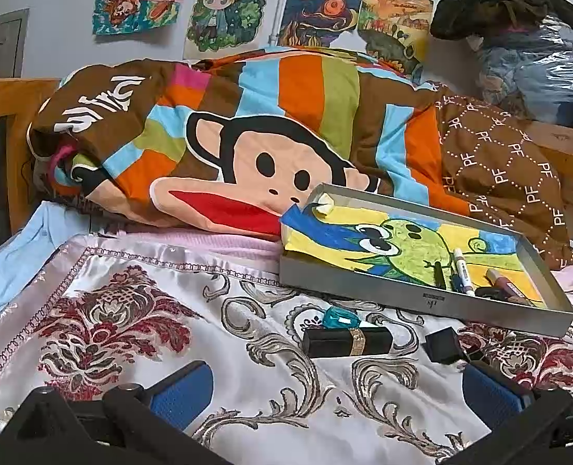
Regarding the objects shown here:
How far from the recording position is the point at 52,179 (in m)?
0.509

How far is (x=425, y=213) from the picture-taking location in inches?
24.35

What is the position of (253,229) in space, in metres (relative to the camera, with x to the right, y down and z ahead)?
(-0.045, -0.004, 0.525)

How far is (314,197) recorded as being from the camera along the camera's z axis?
60.5cm

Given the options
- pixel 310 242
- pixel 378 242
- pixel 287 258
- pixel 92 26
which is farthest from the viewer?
pixel 92 26

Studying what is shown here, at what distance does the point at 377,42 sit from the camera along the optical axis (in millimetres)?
1275

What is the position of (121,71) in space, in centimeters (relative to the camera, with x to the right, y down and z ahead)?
(-34.6, -33.3, 69.9)

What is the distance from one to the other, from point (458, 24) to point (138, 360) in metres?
1.309

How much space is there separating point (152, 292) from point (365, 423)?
0.233 meters

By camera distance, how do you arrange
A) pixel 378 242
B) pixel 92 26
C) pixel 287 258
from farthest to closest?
pixel 92 26, pixel 378 242, pixel 287 258

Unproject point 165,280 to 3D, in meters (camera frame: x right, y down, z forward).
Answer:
(-0.133, 0.050, 0.409)

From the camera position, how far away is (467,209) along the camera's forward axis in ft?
2.111

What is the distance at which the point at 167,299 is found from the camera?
355 millimetres

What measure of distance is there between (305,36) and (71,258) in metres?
1.184

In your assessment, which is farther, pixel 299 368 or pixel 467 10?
pixel 467 10

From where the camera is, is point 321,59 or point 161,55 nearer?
point 321,59

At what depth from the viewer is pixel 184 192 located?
523mm

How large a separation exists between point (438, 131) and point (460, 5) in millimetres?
675

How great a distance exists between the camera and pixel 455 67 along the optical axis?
4.204 feet

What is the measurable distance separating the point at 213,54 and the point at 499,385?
4.762 feet

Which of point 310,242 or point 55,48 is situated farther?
point 55,48

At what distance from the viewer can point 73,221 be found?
526mm

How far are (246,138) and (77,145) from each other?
283mm
